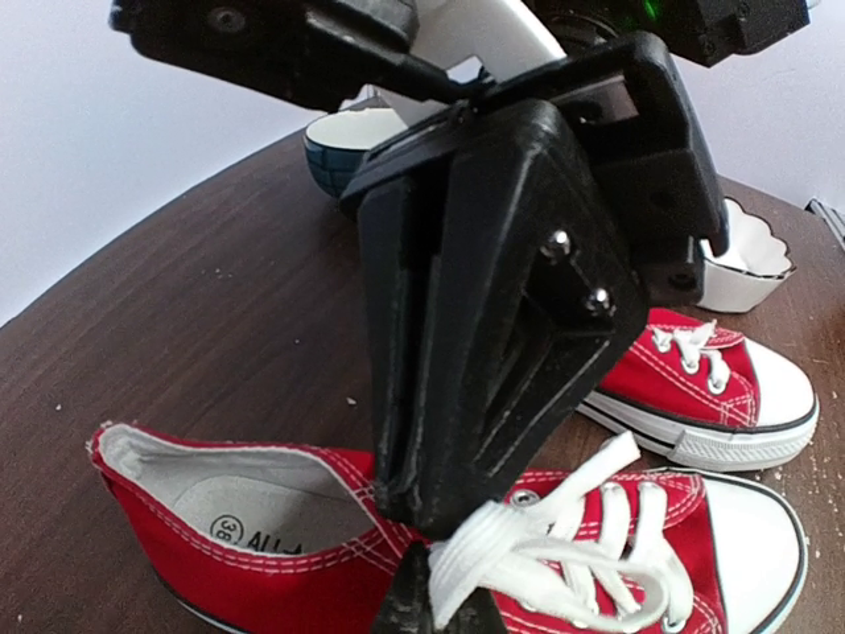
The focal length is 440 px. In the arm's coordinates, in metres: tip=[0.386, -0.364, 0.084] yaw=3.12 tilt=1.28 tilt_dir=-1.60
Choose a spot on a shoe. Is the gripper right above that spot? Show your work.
Shoe: pixel (705, 396)
Spot straight below the gripper: (439, 560)
Gap right in the picture ≈ 0.116 m
Gap up in the picture ≈ 0.073 m
Picture right, in the arm's axes = (cos(yaw), sin(yaw)) = (cos(3.12), sin(3.12)) = (-1.000, 0.022)
Picture up, in the arm's axes = (-sin(yaw), cos(yaw)) = (-0.022, -1.000)
Move = gap right × picture right + gap up × picture up = 0.116 × (-1.000, 0.022) + 0.073 × (-0.022, -1.000) = (-0.118, -0.070) m
Goal = tip + move = (0.386, -0.364) + (-0.118, -0.070) = (0.268, -0.434) m
Length of the move = √((-0.118)² + (-0.070)²) = 0.137 m
Lined up (within 0.02 m)? 0.137 ≥ 0.02, so no
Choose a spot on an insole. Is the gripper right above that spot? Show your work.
Insole: pixel (247, 514)
Spot straight below the gripper: (439, 560)
Gap right in the picture ≈ -0.070 m
Gap up in the picture ≈ 0.029 m
Picture right, in the arm's axes = (cos(yaw), sin(yaw)) = (cos(3.12), sin(3.12)) = (-1.000, 0.022)
Picture up, in the arm's axes = (-sin(yaw), cos(yaw)) = (-0.022, -1.000)
Move = gap right × picture right + gap up × picture up = -0.070 × (-1.000, 0.022) + 0.029 × (-0.022, -1.000) = (0.069, -0.031) m
Goal = tip + move = (0.386, -0.364) + (0.069, -0.031) = (0.455, -0.395) m
Length of the move = √(0.069² + (-0.031)²) = 0.076 m
Lined up (within 0.02 m)? 0.076 ≥ 0.02, so no
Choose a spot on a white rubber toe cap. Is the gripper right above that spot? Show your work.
White rubber toe cap: pixel (758, 535)
Spot straight below the gripper: (439, 560)
Gap right in the picture ≈ 0.114 m
Gap up in the picture ≈ 0.005 m
Picture right, in the arm's axes = (cos(yaw), sin(yaw)) = (cos(3.12), sin(3.12)) = (-1.000, 0.022)
Picture up, in the arm's axes = (-sin(yaw), cos(yaw)) = (-0.022, -1.000)
Move = gap right × picture right + gap up × picture up = 0.114 × (-1.000, 0.022) + 0.005 × (-0.022, -1.000) = (-0.114, -0.002) m
Goal = tip + move = (0.386, -0.364) + (-0.114, -0.002) = (0.272, -0.366) m
Length of the move = √((-0.114)² + (-0.002)²) = 0.114 m
Lined up (within 0.02 m)? 0.114 ≥ 0.02, so no
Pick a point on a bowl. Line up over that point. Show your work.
Bowl: pixel (336, 148)
Spot straight below the gripper: (439, 560)
Gap right in the picture ≈ -0.075 m
Gap up in the picture ≈ 0.270 m
Picture right, in the arm's axes = (cos(yaw), sin(yaw)) = (cos(3.12), sin(3.12)) = (-1.000, 0.022)
Picture up, in the arm's axes = (-sin(yaw), cos(yaw)) = (-0.022, -1.000)
Move = gap right × picture right + gap up × picture up = -0.075 × (-1.000, 0.022) + 0.270 × (-0.022, -1.000) = (0.069, -0.272) m
Goal = tip + move = (0.386, -0.364) + (0.069, -0.272) = (0.455, -0.636) m
Length of the move = √(0.069² + (-0.272)²) = 0.281 m
Lined up before moving (within 0.02 m)? 0.281 ≥ 0.02, so no
